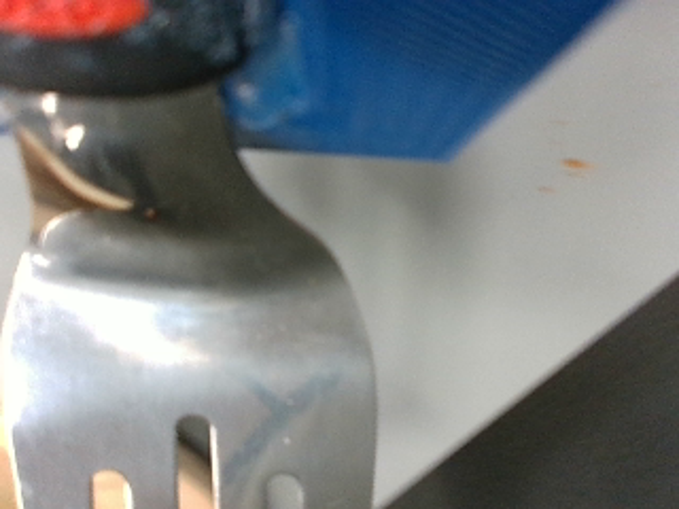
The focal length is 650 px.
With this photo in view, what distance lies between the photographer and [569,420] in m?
0.183

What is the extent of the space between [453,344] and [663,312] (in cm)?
5.3

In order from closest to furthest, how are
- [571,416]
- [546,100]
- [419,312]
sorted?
[546,100] → [419,312] → [571,416]

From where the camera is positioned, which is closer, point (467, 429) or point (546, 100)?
point (546, 100)

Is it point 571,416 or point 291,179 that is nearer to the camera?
point 291,179

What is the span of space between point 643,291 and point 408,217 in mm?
63

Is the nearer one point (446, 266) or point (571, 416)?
point (446, 266)

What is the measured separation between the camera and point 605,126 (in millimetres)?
138

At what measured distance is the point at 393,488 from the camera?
185 mm

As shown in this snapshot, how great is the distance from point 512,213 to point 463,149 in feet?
0.065

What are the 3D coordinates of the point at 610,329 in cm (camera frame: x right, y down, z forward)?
(6.6, 2.0, 16.4)

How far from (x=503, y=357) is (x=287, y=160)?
76 mm

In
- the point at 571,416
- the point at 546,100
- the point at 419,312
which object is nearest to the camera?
the point at 546,100

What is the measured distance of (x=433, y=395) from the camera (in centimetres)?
16.9

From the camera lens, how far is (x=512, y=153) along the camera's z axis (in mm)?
139

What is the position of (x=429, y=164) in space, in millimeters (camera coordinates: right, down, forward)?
(17, -19, 139)

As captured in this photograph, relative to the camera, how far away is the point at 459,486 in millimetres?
188

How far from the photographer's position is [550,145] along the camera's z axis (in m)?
0.139

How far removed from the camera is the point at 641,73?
13.3 centimetres

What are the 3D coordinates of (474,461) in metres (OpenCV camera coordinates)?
(0.035, 0.059, 0.183)

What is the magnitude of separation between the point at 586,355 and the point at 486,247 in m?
0.045

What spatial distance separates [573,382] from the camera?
0.174 m

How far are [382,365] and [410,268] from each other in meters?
0.028
